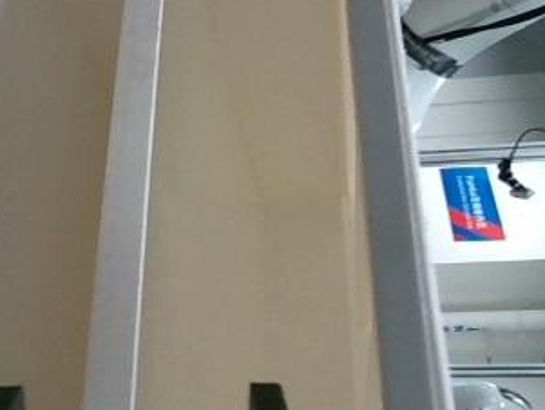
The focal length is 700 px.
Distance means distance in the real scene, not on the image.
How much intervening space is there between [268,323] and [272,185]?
0.044 meters

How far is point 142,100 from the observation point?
0.185 m

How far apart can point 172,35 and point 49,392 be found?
111mm

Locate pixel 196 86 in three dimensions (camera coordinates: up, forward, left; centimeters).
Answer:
(3.6, 21.0, 2.3)

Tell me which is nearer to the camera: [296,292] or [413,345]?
[413,345]

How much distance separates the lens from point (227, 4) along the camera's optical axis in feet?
0.744

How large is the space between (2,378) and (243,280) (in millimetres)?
72

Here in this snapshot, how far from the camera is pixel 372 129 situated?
168 mm

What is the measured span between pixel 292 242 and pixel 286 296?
1.7 cm

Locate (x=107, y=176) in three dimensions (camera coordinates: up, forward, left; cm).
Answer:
(0.7, 17.5, 4.2)

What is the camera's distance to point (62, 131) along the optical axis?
0.230 m

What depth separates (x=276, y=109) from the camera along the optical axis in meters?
0.223

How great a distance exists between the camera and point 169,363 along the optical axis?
174 millimetres

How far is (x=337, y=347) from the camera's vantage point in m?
0.203

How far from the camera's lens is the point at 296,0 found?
0.226 metres

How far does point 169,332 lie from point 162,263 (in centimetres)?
1.8

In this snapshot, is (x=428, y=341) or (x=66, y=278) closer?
(x=428, y=341)

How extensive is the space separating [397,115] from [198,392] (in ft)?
0.276

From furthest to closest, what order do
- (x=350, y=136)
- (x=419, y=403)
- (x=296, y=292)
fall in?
(x=296, y=292), (x=350, y=136), (x=419, y=403)

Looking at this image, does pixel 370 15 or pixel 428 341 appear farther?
pixel 370 15

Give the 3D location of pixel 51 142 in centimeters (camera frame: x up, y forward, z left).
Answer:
(2.1, 22.5, 7.3)

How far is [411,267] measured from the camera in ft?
0.501

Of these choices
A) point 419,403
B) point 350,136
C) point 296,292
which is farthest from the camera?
point 296,292
